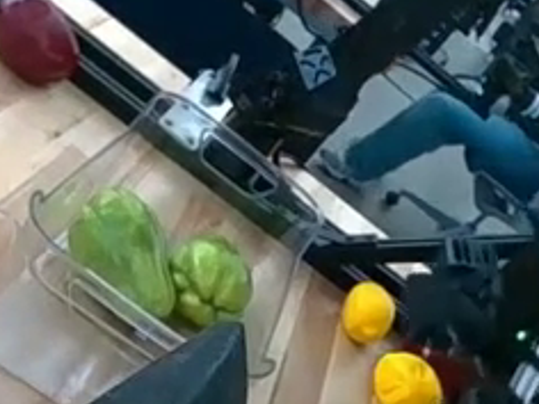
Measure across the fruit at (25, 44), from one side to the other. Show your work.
True size ≈ 6.6 cm
Edge pixels: (3, 63), (61, 16)
Size in the image = sqrt((61 - 3)^2 + (63 - 16)^2) = 75 px
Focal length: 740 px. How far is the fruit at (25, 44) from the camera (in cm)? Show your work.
Depth = focal length * true size / size in the image = 740 * 6.6 / 75 = 65.1 cm
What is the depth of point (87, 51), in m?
0.752
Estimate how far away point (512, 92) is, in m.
1.741
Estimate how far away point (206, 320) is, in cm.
55.5
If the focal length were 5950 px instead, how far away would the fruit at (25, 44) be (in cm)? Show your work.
Depth = focal length * true size / size in the image = 5950 * 6.6 / 75 = 523.6 cm
